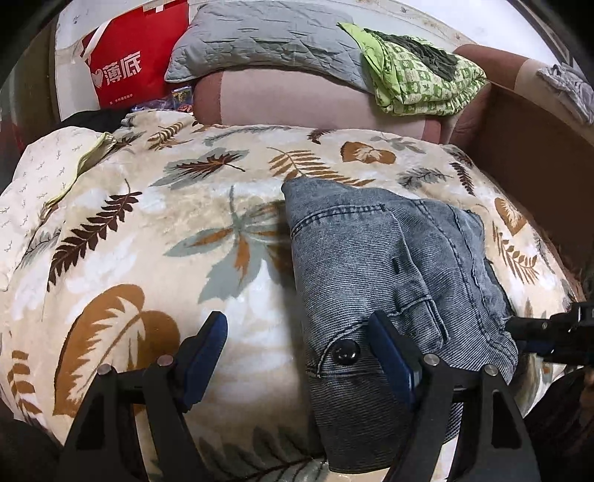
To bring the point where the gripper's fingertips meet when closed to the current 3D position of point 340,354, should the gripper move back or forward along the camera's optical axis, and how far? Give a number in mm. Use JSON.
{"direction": "back", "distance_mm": 21}

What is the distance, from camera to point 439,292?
0.126 meters

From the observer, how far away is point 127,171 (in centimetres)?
27.4

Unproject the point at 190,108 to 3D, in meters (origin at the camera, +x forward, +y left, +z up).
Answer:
(0.513, 0.307, 0.430)

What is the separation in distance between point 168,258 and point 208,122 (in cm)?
52.1

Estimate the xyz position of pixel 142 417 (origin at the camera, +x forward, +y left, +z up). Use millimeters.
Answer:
(94, 100, -106)

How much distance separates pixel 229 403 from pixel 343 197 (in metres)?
0.171

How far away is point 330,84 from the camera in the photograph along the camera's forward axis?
0.490m

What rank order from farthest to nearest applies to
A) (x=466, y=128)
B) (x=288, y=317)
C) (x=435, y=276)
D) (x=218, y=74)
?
(x=466, y=128), (x=218, y=74), (x=288, y=317), (x=435, y=276)

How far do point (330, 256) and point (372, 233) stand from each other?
3.7cm

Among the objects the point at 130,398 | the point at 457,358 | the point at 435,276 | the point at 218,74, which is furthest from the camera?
the point at 218,74

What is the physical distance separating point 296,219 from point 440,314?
0.409 ft

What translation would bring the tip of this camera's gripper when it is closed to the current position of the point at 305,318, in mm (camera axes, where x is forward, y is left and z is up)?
(5, -6, -4)

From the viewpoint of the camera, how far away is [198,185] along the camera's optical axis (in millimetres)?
272

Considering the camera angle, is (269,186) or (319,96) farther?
(319,96)

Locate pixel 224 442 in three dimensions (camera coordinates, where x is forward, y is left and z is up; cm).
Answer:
(9.7, 4.3, -11.2)

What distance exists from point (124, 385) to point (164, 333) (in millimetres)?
92

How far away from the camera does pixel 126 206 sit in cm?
23.7

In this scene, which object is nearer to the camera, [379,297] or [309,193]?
[379,297]

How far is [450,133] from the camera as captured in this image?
22.55 inches

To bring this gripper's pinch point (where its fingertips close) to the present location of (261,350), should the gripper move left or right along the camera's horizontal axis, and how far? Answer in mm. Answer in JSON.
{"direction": "left", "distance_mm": 23}

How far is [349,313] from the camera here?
124 mm

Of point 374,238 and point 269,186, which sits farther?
point 269,186

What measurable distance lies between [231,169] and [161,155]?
0.576ft

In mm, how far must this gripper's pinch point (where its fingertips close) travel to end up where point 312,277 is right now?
27

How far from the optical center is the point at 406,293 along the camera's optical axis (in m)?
0.130

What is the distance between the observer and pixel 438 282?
0.130 meters
